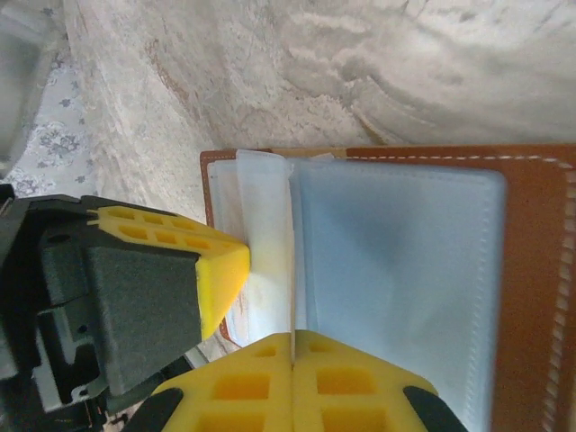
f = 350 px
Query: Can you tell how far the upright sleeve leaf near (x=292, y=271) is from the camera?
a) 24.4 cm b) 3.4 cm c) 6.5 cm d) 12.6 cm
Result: d
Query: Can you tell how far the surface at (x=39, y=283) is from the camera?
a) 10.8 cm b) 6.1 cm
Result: a
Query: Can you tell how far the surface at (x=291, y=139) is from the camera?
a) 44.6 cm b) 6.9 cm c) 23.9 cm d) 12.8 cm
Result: d
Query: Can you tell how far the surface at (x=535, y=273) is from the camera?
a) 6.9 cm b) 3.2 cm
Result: a
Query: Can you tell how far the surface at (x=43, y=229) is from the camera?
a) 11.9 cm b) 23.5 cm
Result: a
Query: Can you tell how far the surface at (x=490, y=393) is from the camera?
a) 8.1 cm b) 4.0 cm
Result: a
